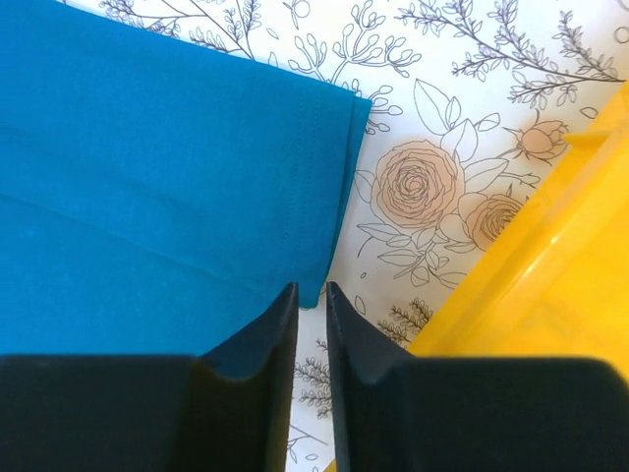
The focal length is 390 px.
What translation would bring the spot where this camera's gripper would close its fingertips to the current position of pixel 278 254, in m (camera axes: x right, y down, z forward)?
(-0.016, -0.013, 0.032)

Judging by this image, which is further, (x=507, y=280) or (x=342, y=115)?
(x=342, y=115)

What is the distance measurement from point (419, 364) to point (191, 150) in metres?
0.161

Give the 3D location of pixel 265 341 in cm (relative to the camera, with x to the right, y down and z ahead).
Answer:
(-1.1, 2.3, 8.8)

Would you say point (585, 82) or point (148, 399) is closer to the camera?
point (148, 399)

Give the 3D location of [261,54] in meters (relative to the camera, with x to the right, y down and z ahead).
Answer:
(-0.023, -0.081, 0.167)

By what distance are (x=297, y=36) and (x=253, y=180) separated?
0.064m

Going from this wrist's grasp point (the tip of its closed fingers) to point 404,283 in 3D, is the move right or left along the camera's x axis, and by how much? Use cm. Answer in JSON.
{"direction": "right", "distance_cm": 4.3}

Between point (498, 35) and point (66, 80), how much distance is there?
18.7 centimetres

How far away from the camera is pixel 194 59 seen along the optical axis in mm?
163

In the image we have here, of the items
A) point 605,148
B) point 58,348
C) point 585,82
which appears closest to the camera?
point 605,148

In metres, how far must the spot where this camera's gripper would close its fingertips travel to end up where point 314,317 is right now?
0.044

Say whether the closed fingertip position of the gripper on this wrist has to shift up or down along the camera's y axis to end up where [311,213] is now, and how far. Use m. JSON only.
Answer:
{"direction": "up", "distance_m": 0.031}

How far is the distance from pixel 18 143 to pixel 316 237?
15.0cm

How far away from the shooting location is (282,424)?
87mm

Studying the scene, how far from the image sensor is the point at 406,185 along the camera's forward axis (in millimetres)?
172

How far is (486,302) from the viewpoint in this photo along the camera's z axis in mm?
119

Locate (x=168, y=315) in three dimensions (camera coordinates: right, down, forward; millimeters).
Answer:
(-74, 38, 194)

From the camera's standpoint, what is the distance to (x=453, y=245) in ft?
0.575

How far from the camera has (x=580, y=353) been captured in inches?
6.99

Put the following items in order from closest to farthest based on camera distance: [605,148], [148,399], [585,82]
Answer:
[148,399] → [605,148] → [585,82]

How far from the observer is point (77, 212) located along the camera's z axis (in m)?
0.188

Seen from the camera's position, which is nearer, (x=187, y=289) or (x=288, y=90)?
(x=288, y=90)

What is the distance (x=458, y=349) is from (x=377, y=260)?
0.068 m

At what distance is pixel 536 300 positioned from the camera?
0.114 metres

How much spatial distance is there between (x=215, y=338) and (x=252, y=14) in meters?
0.151

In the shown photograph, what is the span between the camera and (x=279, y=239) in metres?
0.180
